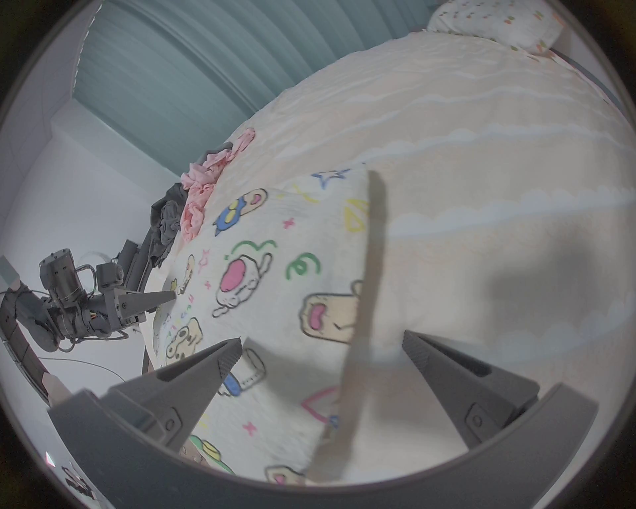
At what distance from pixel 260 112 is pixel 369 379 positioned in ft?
4.229

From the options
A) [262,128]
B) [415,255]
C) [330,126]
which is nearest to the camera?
[415,255]

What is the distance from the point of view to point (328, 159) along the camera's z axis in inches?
6.83

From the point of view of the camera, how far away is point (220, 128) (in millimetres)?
1264

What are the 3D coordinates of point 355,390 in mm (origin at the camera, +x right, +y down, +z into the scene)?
(21, 74, 78)

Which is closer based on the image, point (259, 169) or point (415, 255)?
point (415, 255)

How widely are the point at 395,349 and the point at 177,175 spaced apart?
114.26 inches

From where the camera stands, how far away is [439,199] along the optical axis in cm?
9.3

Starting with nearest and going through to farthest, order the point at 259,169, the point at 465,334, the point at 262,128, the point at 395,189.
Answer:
the point at 465,334 → the point at 395,189 → the point at 259,169 → the point at 262,128

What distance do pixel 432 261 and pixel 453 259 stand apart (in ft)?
0.040

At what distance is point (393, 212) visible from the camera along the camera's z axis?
0.355 feet

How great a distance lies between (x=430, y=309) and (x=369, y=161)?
0.418ft

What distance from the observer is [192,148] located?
1.462 metres

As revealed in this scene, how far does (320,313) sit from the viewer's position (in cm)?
8.5

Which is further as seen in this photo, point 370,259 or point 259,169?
point 259,169

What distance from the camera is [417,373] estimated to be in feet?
0.222

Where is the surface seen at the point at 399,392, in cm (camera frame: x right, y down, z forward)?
(4.1, 6.9, 6.7)

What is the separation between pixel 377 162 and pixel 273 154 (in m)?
0.211

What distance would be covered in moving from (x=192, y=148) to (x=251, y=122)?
1327mm

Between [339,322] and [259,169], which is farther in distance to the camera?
[259,169]

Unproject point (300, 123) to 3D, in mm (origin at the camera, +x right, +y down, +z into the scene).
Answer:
(-33, -250, 278)

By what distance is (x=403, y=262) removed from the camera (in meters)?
0.093

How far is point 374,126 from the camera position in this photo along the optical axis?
6.16 inches
